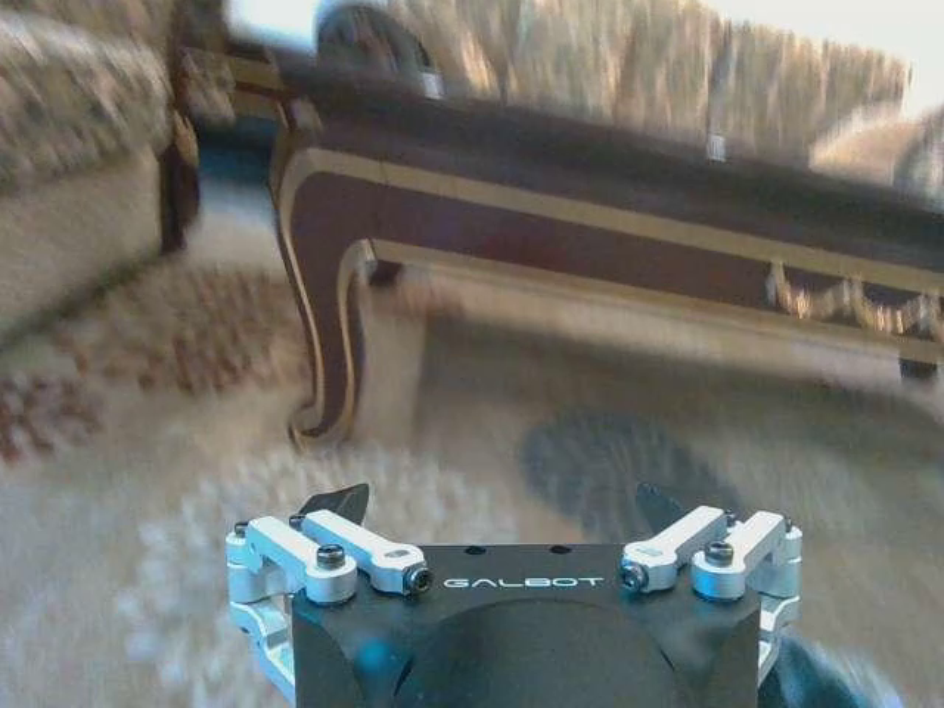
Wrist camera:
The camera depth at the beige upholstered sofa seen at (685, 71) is 222.6 centimetres.
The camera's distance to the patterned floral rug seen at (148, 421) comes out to 82.6 centimetres.
